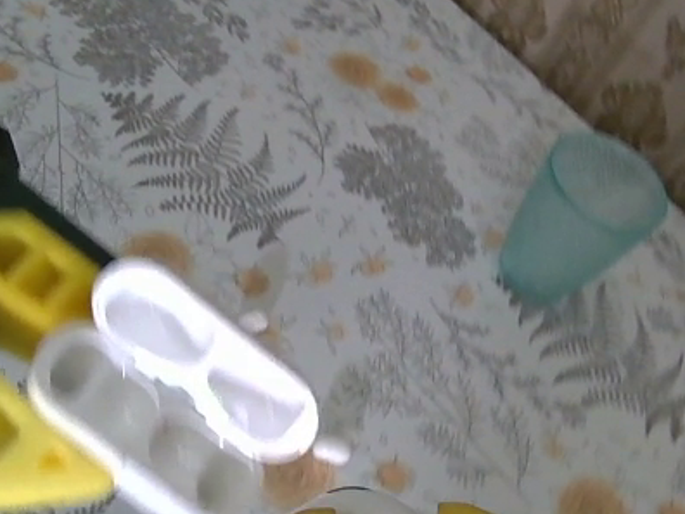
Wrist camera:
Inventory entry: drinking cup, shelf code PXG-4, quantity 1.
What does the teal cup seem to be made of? It seems to be made of translucent plastic or frosted glass.
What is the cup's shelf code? The cup's shelf code is PXG-4.
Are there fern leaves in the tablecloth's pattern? Yes, grey fern leaves.
Estimate the distance between the camera and the spot at pixel 255,213. [inches] No need to be exact. Just the number. 17
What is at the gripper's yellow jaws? An open white case.
